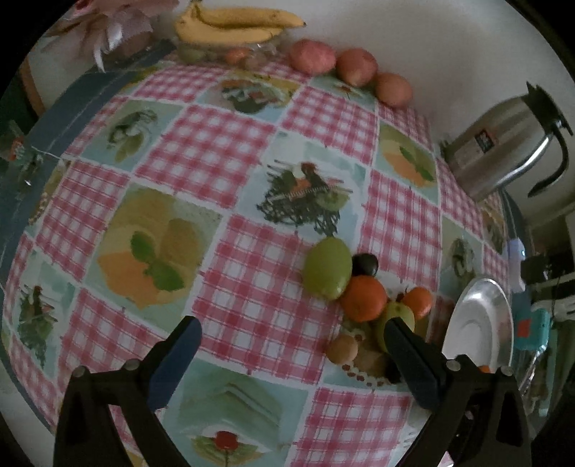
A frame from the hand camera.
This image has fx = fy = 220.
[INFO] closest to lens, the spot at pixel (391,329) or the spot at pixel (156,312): The spot at pixel (391,329)
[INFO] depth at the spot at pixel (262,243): 19.3 cm
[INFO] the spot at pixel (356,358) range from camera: 18.3 cm
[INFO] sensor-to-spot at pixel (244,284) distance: 18.0 cm
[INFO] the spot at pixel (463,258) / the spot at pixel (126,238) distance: 41.3 cm
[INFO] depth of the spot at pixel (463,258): 24.9 cm
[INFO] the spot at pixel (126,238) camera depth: 16.4 cm
